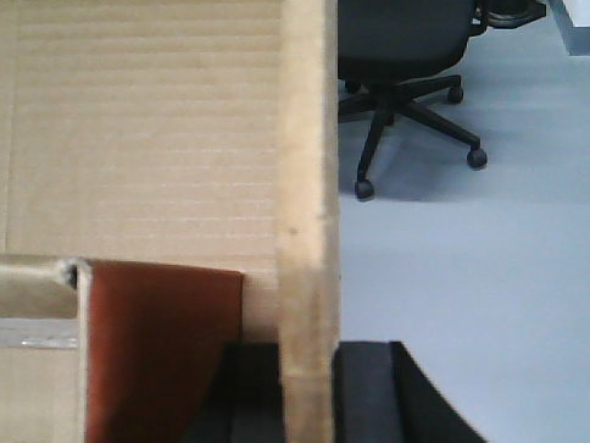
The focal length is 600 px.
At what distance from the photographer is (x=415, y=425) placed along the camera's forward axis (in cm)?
8.2

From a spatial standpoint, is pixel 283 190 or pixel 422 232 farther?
pixel 422 232

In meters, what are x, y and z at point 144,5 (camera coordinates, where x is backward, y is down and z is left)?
(-0.305, -0.108, 0.075)

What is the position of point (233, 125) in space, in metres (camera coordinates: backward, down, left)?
(-0.290, -0.046, 0.030)

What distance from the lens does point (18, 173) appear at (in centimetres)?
30.0

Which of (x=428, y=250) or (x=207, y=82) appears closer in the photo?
(x=207, y=82)

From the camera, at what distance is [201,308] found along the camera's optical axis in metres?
0.209

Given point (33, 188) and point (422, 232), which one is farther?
point (422, 232)

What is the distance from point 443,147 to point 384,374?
1.831 metres

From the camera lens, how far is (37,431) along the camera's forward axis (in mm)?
278

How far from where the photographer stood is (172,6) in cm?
30.3

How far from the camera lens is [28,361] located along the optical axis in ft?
0.924

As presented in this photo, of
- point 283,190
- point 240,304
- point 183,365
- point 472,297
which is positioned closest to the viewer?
point 283,190

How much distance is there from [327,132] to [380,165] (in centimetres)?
177.6

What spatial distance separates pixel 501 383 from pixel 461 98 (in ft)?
3.253

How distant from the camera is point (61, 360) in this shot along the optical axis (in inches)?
11.03

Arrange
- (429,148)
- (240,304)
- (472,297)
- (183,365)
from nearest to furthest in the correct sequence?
(183,365) < (240,304) < (472,297) < (429,148)

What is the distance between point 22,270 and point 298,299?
0.279ft

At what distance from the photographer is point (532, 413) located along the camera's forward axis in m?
1.351

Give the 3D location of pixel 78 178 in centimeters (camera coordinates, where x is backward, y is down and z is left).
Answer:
(-29.6, -2.1, 10.5)

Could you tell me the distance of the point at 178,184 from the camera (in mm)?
289

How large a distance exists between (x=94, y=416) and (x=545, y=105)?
1.959 meters

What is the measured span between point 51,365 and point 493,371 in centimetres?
129.9
